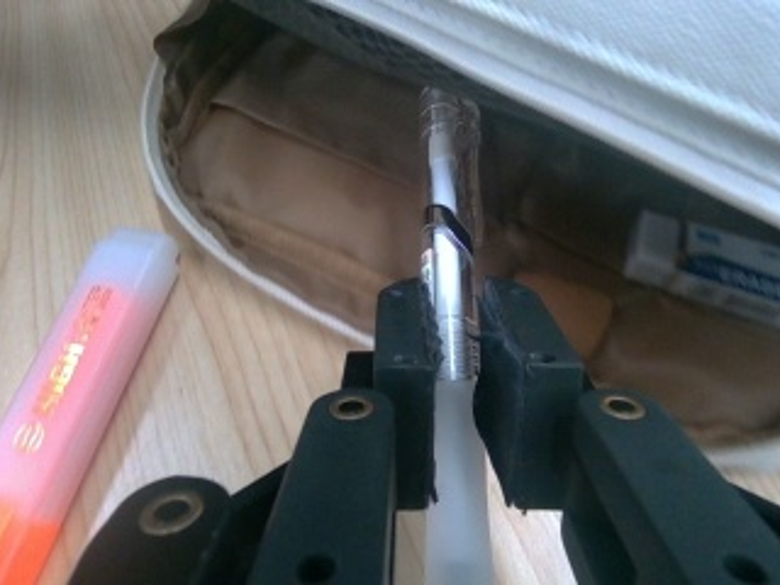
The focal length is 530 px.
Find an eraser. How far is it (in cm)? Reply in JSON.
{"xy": [717, 269], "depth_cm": 13.5}
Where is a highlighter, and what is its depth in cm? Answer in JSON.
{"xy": [47, 403], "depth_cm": 13.6}
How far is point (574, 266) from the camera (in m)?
0.149
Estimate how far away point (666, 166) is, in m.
0.096
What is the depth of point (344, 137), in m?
0.176
